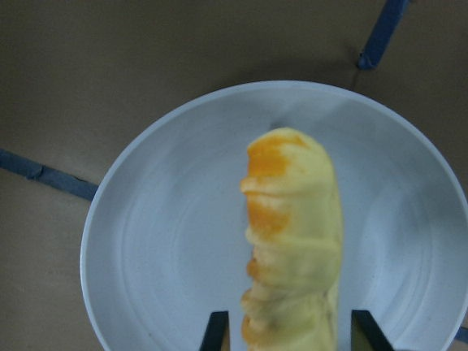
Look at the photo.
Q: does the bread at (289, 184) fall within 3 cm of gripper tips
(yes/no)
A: No.
